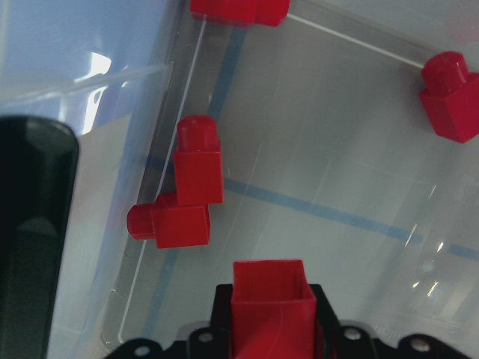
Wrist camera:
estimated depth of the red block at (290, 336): 13.0 cm.
